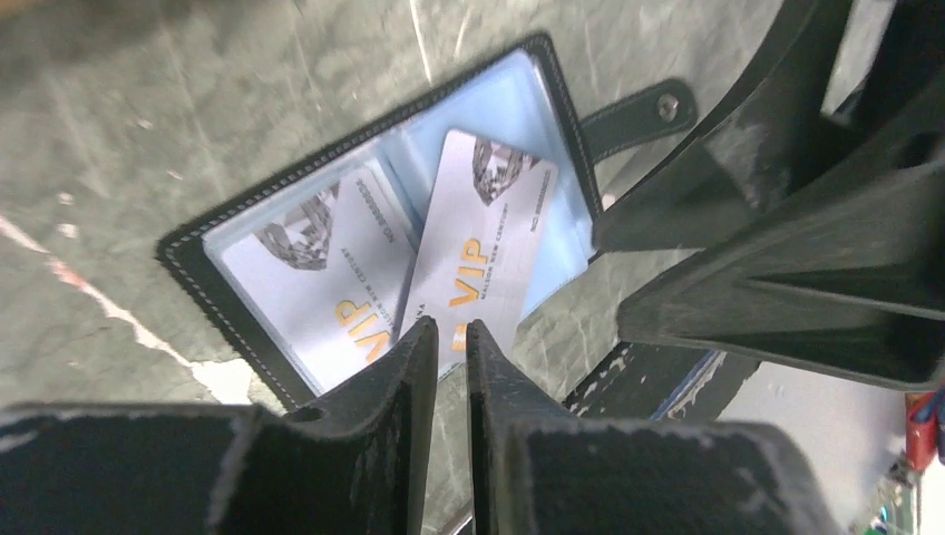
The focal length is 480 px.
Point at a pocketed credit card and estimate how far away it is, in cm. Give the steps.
Location: (494, 186)
Edges: (446, 370), (504, 146)
Size in pixels = √((504 − 446)² + (370 − 146)²) = 231 px
True size ≈ 9.1 cm
Depth = focal length × true size / size in pixels = 480 × 9.1 / 231 = 18.9 cm
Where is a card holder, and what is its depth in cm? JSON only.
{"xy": [503, 100], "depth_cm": 17.6}
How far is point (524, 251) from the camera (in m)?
0.196
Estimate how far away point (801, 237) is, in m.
0.120
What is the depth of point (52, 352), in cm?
13.7
